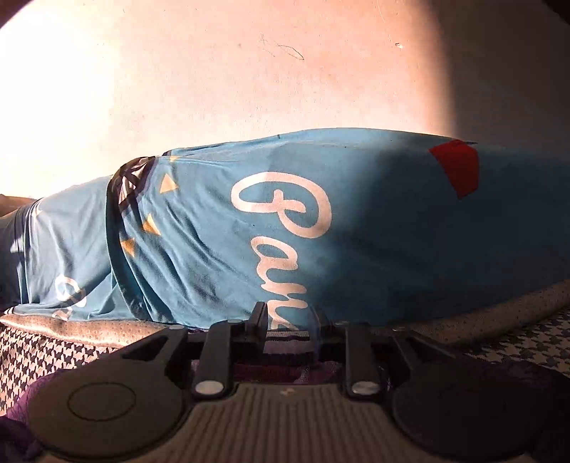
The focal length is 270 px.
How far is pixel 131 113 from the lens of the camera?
10.76 inches

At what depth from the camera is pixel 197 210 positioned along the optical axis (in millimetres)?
228

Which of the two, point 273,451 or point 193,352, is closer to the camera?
point 273,451

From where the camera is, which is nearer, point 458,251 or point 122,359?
point 122,359

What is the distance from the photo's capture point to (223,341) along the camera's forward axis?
79 mm

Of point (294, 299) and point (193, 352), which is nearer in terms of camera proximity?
point (193, 352)

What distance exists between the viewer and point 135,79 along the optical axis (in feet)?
0.835

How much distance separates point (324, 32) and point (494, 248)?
0.297 metres

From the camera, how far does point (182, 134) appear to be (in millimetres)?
283

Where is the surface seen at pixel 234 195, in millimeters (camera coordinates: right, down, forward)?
(-44, -44, 224)

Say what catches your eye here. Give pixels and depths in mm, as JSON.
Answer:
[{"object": "wall", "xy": [249, 71], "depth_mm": 252}]

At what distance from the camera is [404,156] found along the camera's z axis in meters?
0.211

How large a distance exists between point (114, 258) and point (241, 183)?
151 millimetres

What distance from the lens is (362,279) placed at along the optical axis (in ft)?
0.725

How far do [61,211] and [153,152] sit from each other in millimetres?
146

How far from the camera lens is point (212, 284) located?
0.237m

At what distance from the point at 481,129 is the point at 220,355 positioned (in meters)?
0.372

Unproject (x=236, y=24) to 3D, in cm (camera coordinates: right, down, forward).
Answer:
(-5.8, -26.3, 22.7)
